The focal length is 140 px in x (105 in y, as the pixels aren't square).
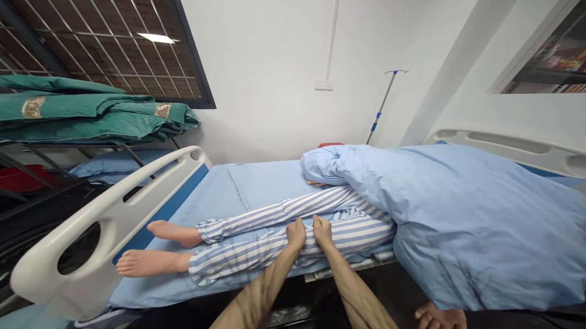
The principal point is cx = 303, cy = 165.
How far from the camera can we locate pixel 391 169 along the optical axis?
0.524 meters

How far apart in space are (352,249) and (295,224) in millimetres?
237

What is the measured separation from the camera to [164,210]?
2.061 ft

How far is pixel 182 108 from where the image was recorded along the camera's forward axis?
1084 millimetres

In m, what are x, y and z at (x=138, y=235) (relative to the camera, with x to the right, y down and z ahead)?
(-0.578, 0.324, 0.498)

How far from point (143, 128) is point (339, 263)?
1.326m

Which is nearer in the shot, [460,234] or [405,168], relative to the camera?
[460,234]

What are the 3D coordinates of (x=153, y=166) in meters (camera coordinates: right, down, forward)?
(-0.646, 0.007, 0.610)

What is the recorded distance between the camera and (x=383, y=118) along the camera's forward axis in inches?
56.30

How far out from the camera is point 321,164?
770mm

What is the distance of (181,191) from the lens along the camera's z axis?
74.2cm

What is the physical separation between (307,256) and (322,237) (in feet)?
0.349

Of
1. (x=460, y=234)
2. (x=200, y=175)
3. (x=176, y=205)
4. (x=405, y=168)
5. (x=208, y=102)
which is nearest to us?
(x=460, y=234)

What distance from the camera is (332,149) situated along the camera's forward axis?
870 mm

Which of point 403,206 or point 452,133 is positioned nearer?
point 403,206

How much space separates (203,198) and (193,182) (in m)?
0.171

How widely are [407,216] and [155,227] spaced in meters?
0.766

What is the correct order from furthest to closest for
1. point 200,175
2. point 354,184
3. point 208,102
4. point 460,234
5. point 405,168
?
point 208,102, point 200,175, point 354,184, point 405,168, point 460,234

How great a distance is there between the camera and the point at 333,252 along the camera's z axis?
39.3 cm

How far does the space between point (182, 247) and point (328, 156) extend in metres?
0.787

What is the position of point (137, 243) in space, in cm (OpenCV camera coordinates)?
(-57.7, 36.0, 49.4)

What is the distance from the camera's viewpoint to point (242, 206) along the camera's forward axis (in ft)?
2.329

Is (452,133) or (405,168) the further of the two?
(452,133)
